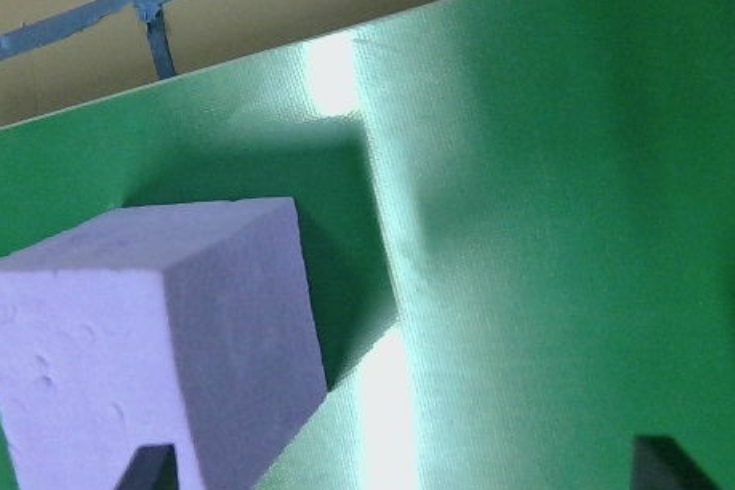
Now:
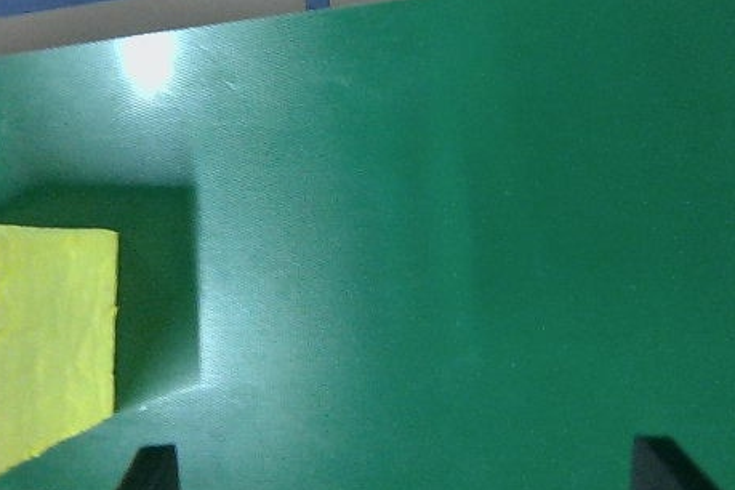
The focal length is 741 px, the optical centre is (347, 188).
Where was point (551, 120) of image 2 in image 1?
out of view
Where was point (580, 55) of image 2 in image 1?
out of view
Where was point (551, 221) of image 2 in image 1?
out of view
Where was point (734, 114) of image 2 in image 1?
out of view
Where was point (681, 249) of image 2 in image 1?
out of view
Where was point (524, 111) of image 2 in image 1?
out of view
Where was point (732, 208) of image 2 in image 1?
out of view
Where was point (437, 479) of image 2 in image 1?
out of view
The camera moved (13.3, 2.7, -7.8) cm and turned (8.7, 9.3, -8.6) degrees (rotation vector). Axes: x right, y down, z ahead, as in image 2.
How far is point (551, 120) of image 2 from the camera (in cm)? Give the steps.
Match in image 1: out of view, so can't triangulate
Estimated depth ≈ 20.8 cm
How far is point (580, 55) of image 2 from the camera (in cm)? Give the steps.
Match in image 1: out of view, so can't triangulate
Estimated depth ≈ 20.5 cm
